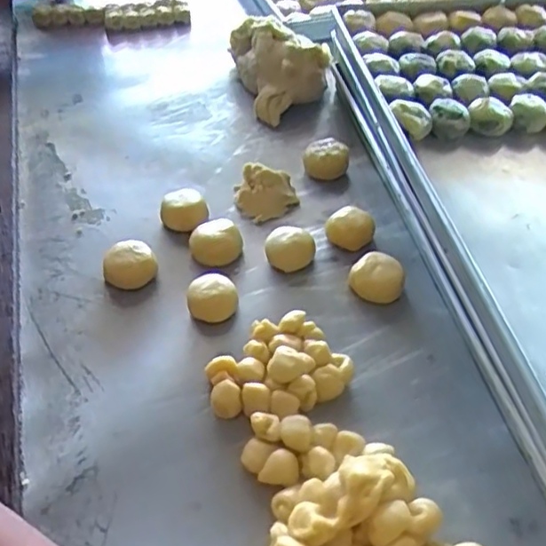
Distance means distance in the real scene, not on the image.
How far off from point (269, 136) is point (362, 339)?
25.8 cm

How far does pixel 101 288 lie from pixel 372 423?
8.91 inches

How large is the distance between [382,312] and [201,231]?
156mm

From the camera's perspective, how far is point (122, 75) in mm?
671

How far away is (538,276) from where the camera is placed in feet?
1.441

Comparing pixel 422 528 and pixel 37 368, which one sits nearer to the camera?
pixel 422 528

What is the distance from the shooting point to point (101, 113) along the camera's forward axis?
652 millimetres

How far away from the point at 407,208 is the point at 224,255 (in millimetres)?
150

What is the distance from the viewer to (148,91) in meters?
0.674

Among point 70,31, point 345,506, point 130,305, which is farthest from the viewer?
point 70,31

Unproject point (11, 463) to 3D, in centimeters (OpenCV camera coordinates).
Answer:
(-15.5, 11.3, 37.2)

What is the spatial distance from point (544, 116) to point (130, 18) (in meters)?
0.487

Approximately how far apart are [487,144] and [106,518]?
1.389ft

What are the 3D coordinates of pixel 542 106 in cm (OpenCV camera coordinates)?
(23.7, -14.6, 55.2)

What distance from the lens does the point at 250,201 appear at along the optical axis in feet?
1.761

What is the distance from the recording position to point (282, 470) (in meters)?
0.369

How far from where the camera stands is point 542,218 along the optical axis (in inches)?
18.98

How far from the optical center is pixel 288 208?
0.545 m

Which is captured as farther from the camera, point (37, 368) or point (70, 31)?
point (70, 31)

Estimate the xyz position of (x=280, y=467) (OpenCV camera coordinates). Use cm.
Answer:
(0.5, 11.5, 37.0)

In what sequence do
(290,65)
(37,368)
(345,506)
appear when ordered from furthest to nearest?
(290,65) → (37,368) → (345,506)

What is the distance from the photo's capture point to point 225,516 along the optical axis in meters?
0.360

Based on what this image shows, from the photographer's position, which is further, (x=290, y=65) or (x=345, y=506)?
(x=290, y=65)
